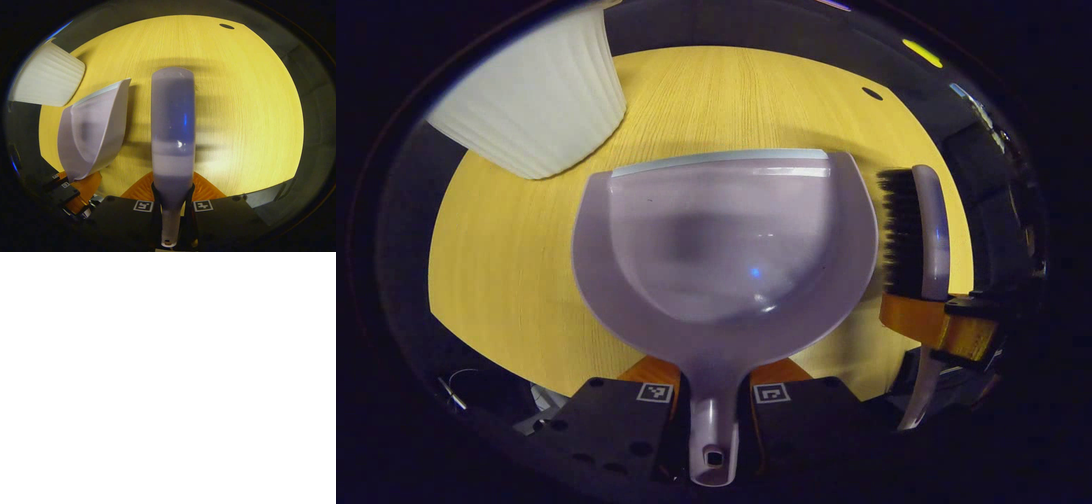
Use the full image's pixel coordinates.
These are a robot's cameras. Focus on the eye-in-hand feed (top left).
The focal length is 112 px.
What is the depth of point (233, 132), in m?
0.152
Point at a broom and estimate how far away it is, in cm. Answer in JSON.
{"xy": [172, 132], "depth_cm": 8.4}
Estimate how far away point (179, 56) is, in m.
0.169
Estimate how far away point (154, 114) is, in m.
0.089
